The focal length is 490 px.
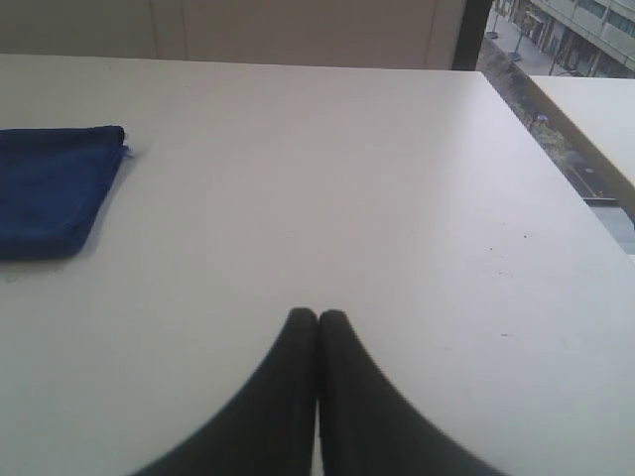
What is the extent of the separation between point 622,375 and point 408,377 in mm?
128

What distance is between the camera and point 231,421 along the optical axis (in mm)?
71

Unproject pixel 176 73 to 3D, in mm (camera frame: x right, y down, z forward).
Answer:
(-186, -189, 653)

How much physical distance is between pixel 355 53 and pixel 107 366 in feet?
2.166

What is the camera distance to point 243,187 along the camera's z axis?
0.441 m

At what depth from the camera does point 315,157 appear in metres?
0.490

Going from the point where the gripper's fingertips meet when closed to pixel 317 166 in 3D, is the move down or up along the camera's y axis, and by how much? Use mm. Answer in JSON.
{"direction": "up", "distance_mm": 81}

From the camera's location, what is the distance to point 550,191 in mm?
454

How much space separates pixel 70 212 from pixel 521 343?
13.31 inches

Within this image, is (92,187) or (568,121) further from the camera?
(568,121)

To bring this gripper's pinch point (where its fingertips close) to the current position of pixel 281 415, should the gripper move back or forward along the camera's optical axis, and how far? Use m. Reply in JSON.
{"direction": "back", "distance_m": 0.047}

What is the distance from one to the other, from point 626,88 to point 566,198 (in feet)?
1.284

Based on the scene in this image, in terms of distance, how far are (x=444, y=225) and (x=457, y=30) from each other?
0.531m

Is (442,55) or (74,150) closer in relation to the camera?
(74,150)

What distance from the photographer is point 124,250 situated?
14.43 inches

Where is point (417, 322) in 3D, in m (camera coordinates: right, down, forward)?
(0.066, 0.070, 0.320)

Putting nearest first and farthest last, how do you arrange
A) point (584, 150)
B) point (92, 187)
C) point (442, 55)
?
point (92, 187), point (584, 150), point (442, 55)

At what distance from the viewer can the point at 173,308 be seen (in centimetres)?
32.2

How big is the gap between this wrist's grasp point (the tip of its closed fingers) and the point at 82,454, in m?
0.188

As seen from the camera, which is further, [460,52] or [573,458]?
[460,52]

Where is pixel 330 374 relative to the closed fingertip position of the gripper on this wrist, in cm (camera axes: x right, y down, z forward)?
(0.3, -0.4, -3.3)

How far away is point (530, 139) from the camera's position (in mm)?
537

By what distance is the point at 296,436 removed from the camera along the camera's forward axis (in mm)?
68

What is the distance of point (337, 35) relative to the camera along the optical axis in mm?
791

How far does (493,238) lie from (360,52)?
1.673 feet

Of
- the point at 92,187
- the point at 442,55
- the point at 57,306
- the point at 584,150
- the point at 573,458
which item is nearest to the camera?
the point at 573,458

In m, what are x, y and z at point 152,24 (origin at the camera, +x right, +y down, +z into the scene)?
(-0.252, -0.295, 0.756)
